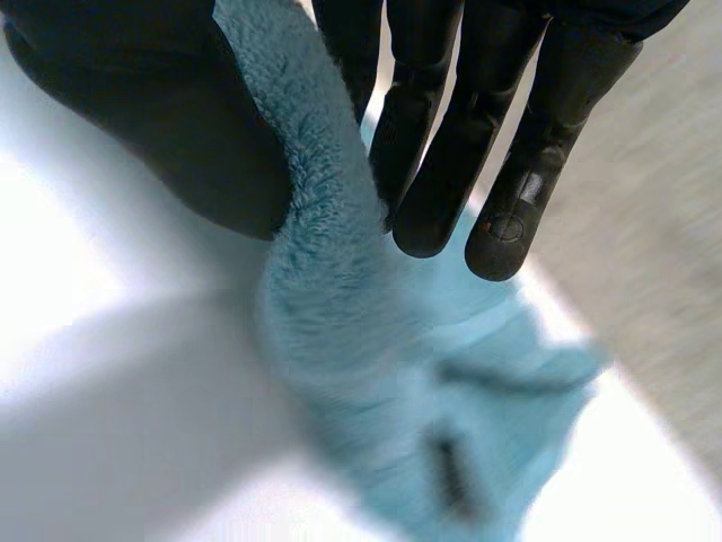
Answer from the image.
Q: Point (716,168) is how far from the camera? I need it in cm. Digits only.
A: 50.9
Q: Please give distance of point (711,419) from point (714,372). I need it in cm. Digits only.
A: 6.2
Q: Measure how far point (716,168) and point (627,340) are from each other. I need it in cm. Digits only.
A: 23.1
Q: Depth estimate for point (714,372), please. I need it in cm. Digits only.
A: 53.9
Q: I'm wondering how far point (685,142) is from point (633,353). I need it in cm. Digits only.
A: 27.0
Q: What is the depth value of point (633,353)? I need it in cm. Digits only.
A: 58.3
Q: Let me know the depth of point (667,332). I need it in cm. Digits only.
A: 55.9
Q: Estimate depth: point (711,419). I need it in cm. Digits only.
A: 54.8
